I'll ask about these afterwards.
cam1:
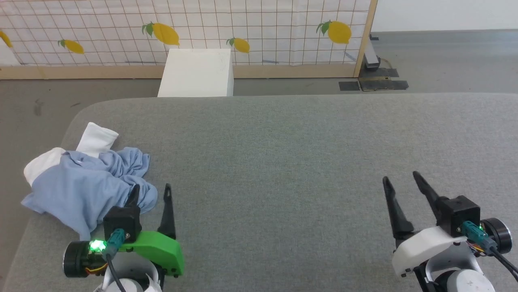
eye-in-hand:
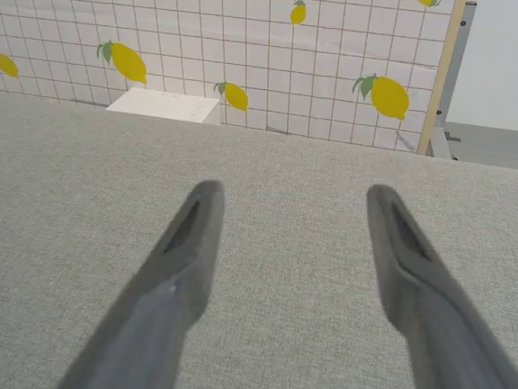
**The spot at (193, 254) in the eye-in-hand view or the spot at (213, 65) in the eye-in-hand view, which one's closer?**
spot at (193, 254) in the eye-in-hand view

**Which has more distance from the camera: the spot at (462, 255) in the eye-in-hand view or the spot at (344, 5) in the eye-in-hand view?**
spot at (344, 5) in the eye-in-hand view

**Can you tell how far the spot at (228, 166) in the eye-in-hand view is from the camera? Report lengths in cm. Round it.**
41

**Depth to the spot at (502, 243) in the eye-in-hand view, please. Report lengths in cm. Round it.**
33

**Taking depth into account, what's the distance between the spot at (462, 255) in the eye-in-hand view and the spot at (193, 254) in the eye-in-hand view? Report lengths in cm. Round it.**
28

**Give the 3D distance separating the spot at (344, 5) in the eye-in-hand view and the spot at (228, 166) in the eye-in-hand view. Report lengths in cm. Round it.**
57

